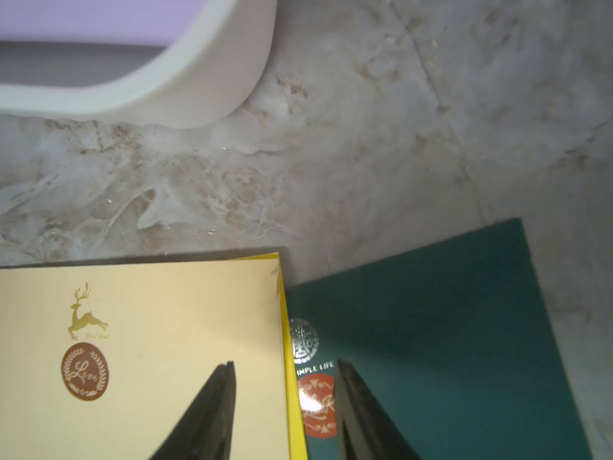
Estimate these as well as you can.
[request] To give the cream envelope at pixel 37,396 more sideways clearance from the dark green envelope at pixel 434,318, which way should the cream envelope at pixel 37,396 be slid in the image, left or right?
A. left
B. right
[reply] A.
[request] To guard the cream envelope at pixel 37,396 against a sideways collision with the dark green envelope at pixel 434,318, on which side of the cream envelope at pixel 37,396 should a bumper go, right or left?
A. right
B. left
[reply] A.
